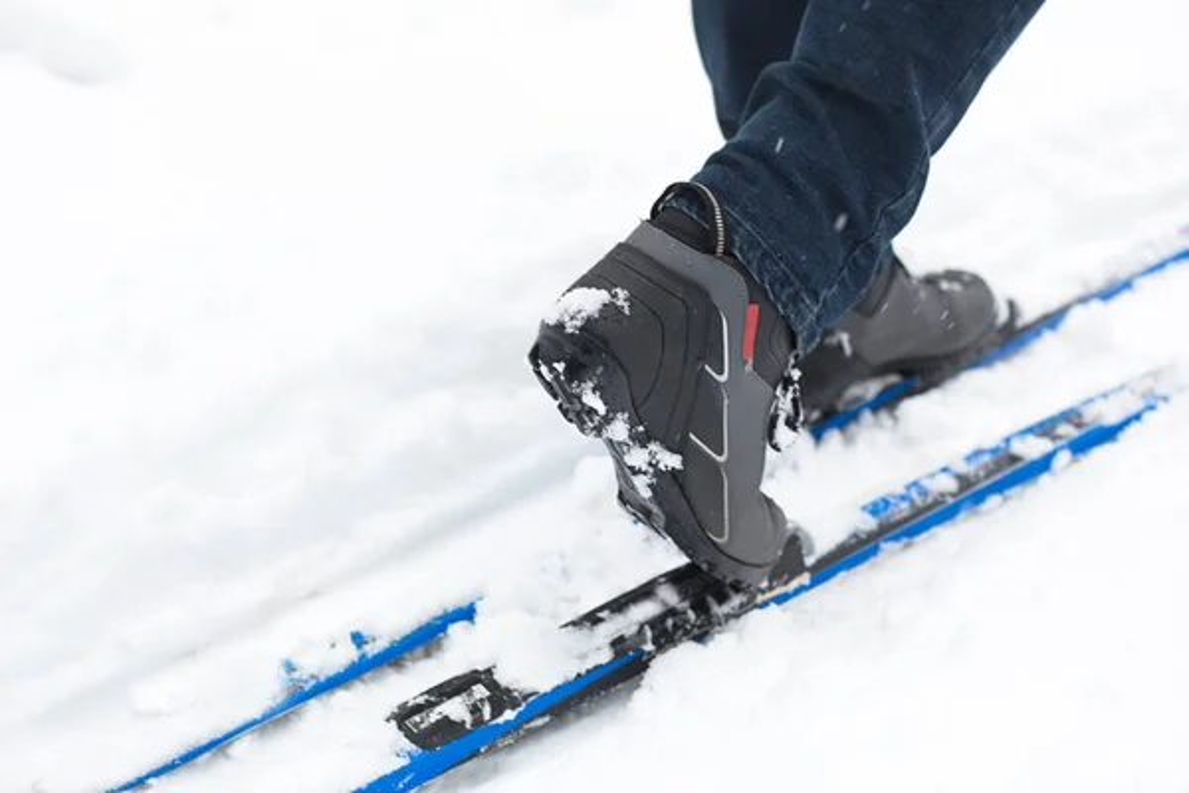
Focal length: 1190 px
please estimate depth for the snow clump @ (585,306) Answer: Estimated at 0.805 m.
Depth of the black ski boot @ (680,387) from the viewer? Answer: The black ski boot @ (680,387) sits about 0.854 m away.
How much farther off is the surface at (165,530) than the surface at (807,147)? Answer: The surface at (165,530) is farther by 0.348 m.
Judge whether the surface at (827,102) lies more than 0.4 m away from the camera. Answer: yes
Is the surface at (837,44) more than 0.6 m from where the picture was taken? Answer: yes
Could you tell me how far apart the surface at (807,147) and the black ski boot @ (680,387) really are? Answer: It's about 0.189 m.
